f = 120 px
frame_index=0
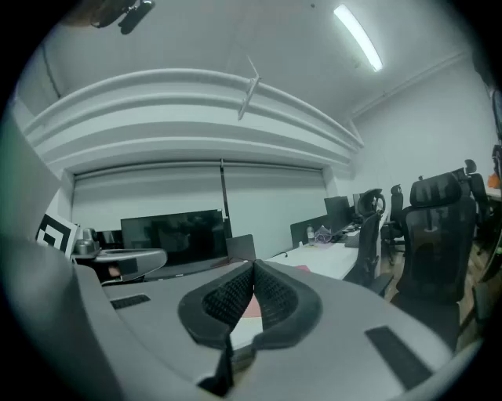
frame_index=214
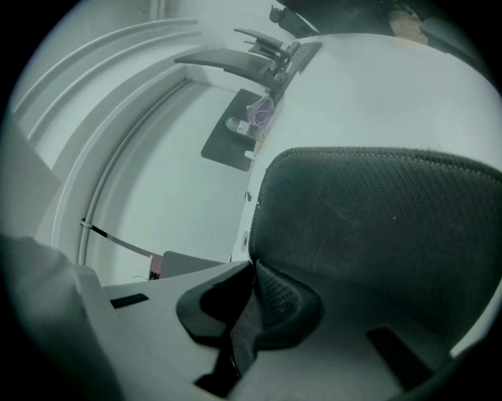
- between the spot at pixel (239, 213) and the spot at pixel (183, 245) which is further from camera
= spot at pixel (239, 213)
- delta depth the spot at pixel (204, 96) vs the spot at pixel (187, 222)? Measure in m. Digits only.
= 0.36
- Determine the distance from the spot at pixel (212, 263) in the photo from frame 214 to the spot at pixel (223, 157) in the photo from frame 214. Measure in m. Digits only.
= 0.47
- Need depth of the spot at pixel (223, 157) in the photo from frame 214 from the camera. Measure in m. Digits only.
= 0.55
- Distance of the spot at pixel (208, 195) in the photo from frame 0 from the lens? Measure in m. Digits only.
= 1.18
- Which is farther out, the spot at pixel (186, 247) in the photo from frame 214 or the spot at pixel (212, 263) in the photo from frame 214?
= spot at pixel (186, 247) in the photo from frame 214
